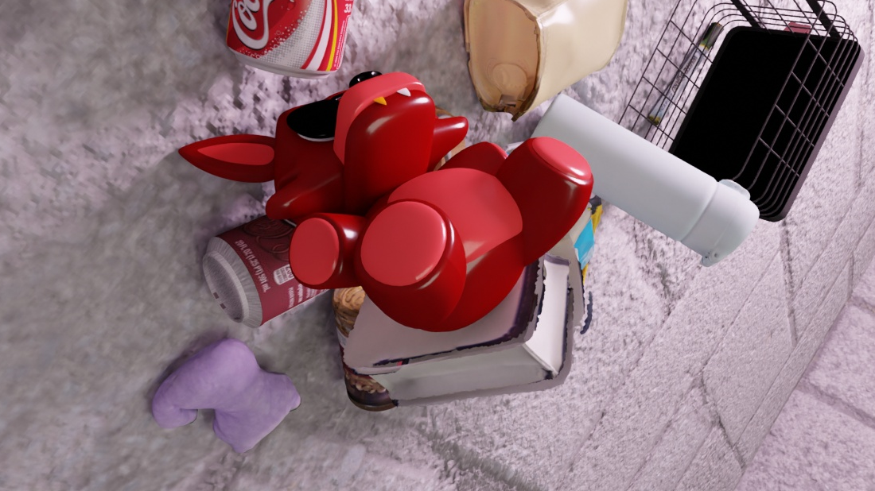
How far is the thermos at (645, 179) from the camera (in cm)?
65.4
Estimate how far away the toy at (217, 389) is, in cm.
51.1
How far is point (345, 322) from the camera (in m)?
0.560
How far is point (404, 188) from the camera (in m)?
0.360
